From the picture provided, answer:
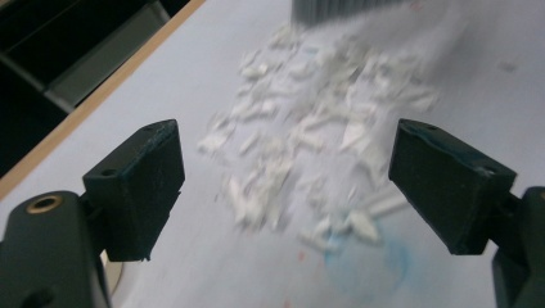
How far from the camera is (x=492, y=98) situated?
19.0 cm

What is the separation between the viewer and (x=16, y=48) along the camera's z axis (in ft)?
3.90

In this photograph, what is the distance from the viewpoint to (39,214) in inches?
2.50

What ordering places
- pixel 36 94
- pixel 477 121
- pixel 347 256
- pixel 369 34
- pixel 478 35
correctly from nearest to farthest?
pixel 347 256
pixel 477 121
pixel 478 35
pixel 369 34
pixel 36 94

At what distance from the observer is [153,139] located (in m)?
0.09

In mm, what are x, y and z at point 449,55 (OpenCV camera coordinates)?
(145, -80, 224)

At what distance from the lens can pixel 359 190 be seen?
183mm

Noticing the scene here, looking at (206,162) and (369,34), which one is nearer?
(206,162)

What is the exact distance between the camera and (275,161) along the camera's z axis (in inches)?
8.64

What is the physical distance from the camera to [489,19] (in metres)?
0.23

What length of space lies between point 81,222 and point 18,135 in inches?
67.59

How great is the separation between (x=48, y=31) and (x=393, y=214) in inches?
64.67

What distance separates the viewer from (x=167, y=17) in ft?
5.24

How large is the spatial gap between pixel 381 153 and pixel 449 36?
134 millimetres

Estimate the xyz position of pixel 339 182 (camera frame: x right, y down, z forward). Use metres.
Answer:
(0.047, 0.020, 0.191)

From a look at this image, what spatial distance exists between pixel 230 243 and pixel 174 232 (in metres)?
0.05

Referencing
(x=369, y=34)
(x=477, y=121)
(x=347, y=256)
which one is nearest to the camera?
(x=347, y=256)

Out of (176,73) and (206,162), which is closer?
(206,162)

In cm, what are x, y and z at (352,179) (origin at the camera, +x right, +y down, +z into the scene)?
(5.5, 1.7, 18.9)

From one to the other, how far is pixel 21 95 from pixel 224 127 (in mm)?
1504

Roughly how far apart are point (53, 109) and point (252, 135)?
156.1cm

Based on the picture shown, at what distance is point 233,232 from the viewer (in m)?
0.20

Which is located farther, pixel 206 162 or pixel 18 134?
pixel 18 134
